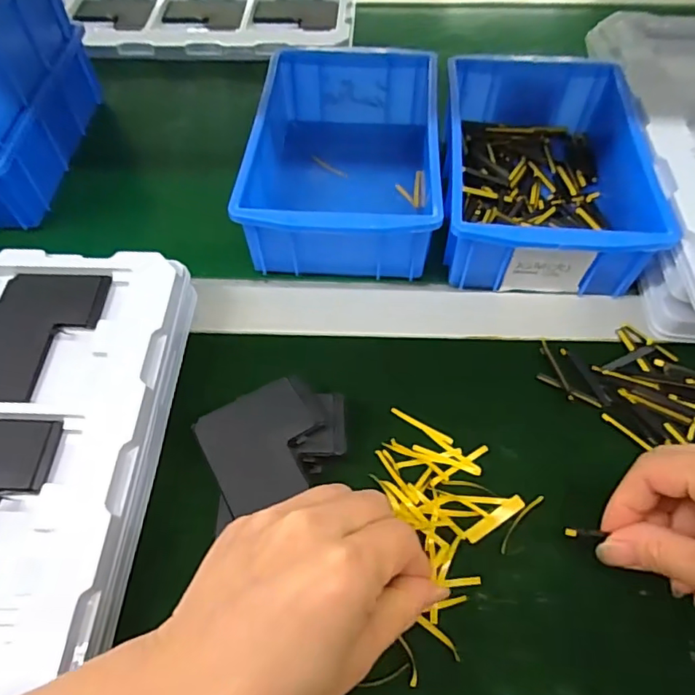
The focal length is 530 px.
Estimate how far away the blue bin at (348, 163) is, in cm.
40.3
